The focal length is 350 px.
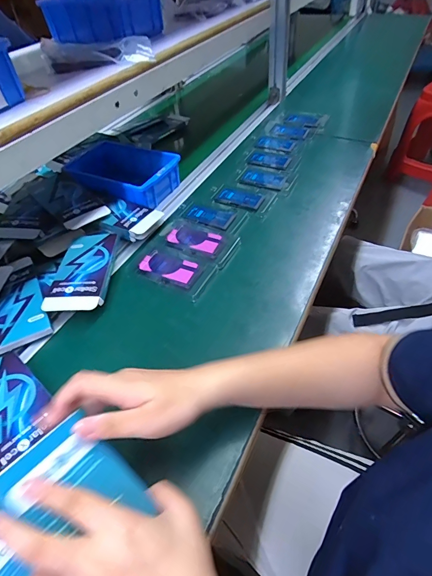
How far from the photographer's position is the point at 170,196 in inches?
26.98

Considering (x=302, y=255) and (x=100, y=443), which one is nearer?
(x=100, y=443)

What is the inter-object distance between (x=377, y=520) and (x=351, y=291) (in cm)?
66.8

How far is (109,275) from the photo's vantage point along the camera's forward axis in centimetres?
50.9

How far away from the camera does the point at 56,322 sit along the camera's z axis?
1.570 feet

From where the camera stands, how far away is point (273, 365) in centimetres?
34.0

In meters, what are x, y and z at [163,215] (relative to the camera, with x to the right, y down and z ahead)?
(-0.091, -0.128, 0.610)

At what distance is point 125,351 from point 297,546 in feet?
1.157

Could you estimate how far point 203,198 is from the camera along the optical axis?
647 mm

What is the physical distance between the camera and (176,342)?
452 mm

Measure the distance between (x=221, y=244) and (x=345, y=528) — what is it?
1.301 ft

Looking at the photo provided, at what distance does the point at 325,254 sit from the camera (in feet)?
1.757

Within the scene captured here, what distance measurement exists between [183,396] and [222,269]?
26.2 cm

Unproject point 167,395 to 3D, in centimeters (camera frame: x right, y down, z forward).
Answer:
(-4.1, 9.2, 29.7)

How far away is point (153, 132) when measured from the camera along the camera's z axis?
85.7 centimetres

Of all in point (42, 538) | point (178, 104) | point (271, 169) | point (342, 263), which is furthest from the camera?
point (178, 104)

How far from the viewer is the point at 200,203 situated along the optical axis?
640 millimetres

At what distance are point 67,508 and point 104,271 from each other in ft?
1.041

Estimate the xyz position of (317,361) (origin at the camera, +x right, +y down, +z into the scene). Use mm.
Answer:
(103, 75, 350)

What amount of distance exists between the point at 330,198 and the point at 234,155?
0.809ft

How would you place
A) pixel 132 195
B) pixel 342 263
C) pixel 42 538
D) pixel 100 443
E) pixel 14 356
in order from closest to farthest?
pixel 42 538 → pixel 100 443 → pixel 14 356 → pixel 132 195 → pixel 342 263

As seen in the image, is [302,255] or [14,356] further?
[302,255]
